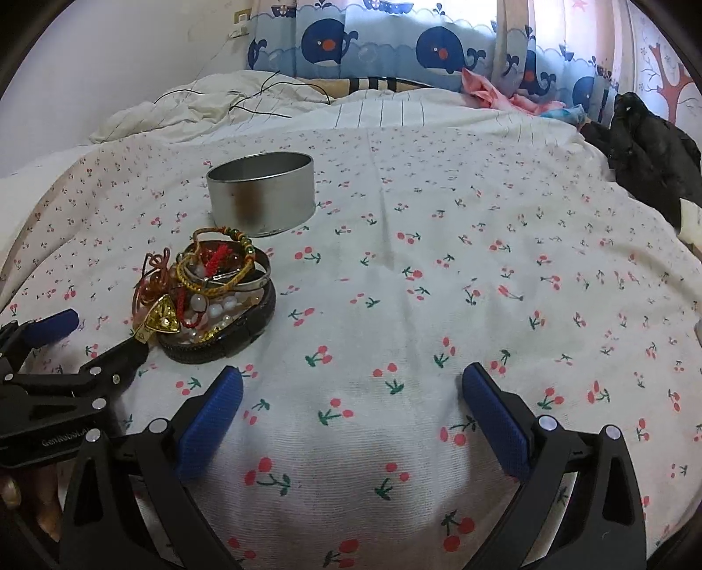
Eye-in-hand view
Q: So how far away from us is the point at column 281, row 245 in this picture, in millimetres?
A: ~201 millimetres
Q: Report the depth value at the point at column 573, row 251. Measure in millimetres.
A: ~169 millimetres
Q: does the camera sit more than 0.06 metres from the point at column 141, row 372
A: Yes
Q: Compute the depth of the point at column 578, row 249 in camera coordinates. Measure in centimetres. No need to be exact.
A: ~17 centimetres
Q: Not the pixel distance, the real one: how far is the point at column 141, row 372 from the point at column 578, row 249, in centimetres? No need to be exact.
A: ~32 centimetres
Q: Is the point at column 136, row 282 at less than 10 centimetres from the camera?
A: No
